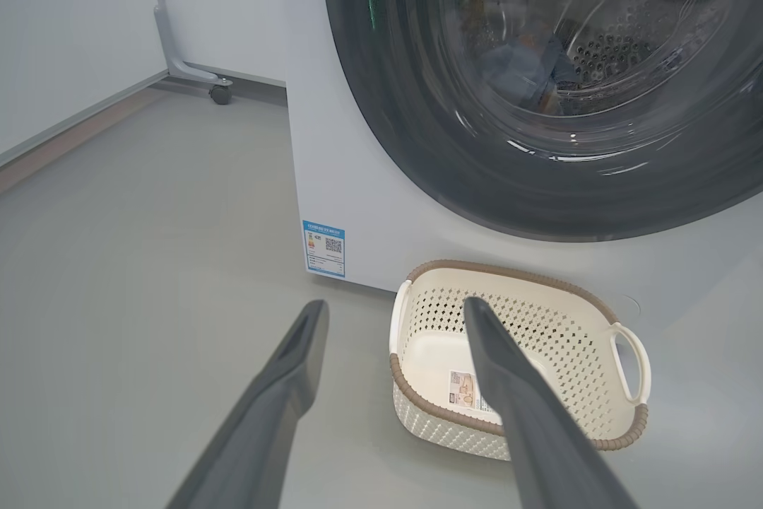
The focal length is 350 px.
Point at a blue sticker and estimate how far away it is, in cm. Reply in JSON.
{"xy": [323, 249], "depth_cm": 53.3}
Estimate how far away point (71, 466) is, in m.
0.369
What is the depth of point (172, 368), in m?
0.456
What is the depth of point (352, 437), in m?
0.420
